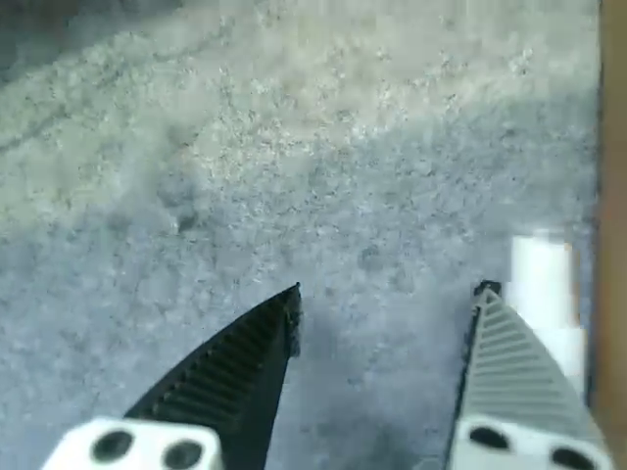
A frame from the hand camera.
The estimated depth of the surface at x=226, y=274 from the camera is 14.1 cm.
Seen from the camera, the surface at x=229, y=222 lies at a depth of 13.9 cm.
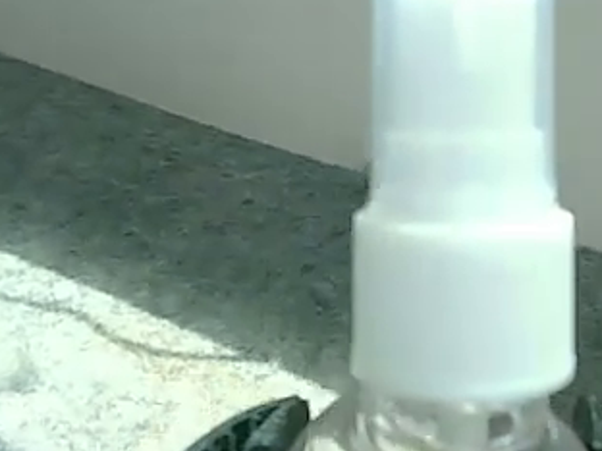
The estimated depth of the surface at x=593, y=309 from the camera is 27.2 cm.
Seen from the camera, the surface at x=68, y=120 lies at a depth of 37.5 cm.
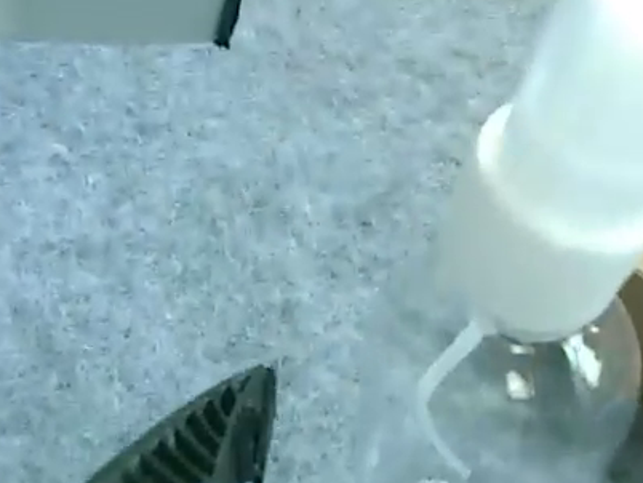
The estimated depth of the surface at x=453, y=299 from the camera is 8.8 cm.
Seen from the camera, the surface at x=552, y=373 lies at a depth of 9.1 cm.
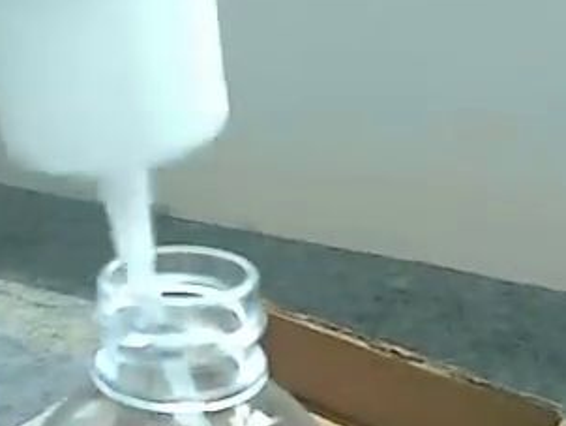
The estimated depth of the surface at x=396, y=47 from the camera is 45.3 cm.
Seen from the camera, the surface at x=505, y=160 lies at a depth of 45.5 cm.
